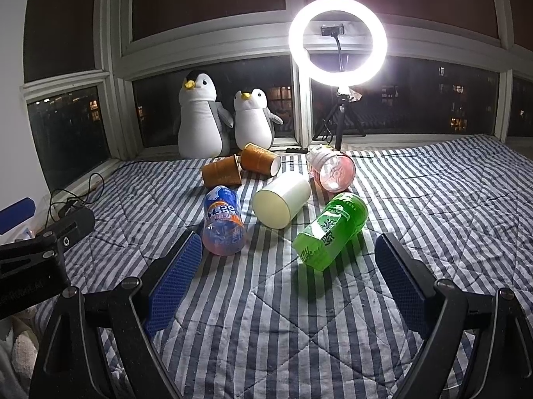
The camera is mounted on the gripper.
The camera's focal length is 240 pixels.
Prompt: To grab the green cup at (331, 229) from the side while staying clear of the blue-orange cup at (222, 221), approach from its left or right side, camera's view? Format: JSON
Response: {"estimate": "right"}

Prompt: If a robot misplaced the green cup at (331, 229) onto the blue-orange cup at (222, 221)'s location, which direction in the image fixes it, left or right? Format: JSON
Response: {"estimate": "right"}

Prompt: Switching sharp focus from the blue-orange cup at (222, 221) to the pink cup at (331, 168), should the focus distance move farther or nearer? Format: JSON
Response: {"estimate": "farther"}

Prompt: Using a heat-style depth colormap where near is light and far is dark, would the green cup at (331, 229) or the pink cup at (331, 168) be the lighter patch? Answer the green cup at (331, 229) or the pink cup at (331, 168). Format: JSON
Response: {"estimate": "the green cup"}

